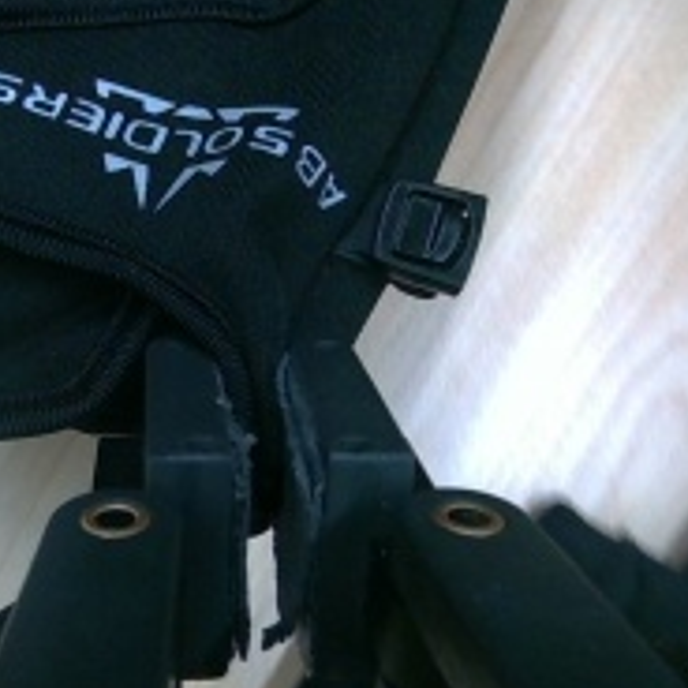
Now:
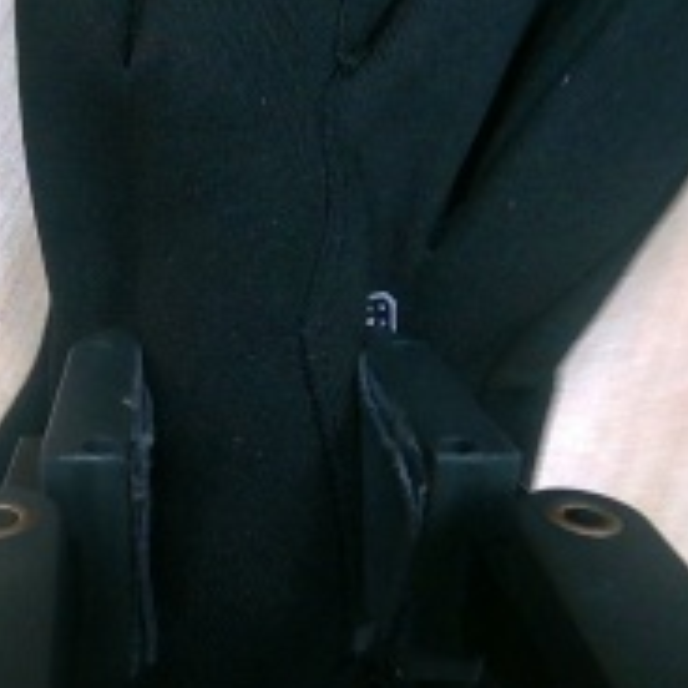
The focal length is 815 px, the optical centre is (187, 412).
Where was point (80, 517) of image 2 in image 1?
on the gripper
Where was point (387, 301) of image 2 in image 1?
moved
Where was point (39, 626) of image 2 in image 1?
on the gripper
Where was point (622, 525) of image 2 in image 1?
on the gripper
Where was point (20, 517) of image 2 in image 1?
on the gripper
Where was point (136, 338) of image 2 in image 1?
on the gripper
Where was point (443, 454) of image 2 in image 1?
on the gripper
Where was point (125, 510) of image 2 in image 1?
on the gripper
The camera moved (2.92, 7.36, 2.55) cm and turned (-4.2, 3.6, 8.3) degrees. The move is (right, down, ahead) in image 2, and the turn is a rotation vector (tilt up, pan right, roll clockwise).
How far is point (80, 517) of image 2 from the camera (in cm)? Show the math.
In image 1: it moves with the camera, so can't triangulate
Estimated depth ≈ 7.4 cm
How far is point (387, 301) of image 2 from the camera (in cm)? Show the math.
In image 1: it moved, so can't triangulate
Estimated depth ≈ 9.3 cm
